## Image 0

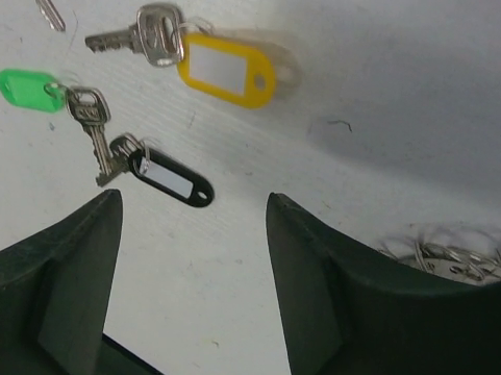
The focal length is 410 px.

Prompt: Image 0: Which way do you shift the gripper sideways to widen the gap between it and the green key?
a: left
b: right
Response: b: right

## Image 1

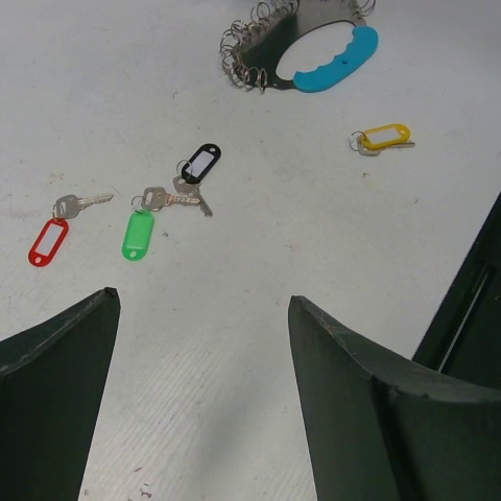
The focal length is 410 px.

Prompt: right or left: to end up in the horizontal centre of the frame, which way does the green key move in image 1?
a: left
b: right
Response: b: right

